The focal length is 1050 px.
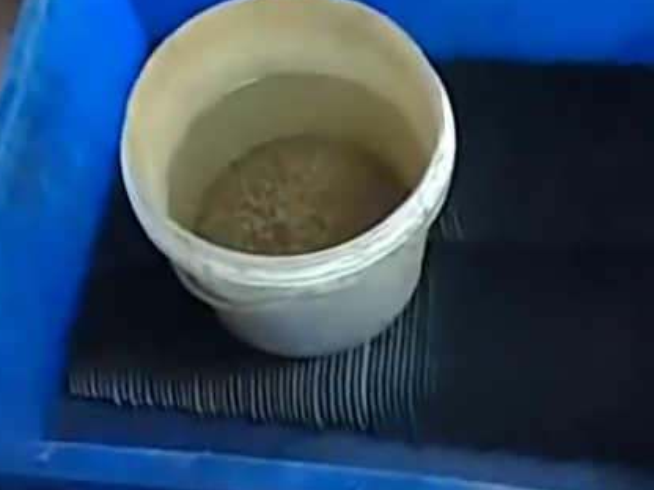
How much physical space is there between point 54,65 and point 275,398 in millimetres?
230

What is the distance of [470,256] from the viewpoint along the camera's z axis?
632 millimetres

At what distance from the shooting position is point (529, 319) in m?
0.62

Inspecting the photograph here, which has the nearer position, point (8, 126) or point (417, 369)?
point (8, 126)

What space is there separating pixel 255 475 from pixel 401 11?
1.091 ft

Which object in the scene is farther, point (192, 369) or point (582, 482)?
point (192, 369)

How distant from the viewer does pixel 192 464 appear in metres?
0.46

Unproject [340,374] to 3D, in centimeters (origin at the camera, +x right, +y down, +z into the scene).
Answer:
(0.8, 7.7, 62.4)

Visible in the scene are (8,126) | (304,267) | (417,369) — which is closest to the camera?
(304,267)

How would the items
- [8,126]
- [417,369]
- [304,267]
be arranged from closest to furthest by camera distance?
[304,267] < [8,126] < [417,369]

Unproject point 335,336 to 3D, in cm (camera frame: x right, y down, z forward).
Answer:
(0.5, 5.2, 59.7)

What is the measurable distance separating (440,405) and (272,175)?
0.561 ft

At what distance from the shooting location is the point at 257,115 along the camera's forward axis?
23.61 inches

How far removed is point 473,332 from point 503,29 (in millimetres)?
196

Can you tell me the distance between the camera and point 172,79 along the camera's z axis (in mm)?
539

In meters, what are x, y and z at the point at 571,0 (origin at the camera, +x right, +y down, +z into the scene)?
(0.147, -0.147, 0.636)

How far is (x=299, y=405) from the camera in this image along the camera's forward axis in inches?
24.35

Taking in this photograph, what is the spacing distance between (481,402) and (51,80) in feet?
1.01

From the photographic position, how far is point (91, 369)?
64.1 cm

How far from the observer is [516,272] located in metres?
0.63

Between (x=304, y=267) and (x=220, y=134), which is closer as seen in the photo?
(x=304, y=267)

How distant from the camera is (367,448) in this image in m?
0.60

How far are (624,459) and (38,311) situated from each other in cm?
33.5
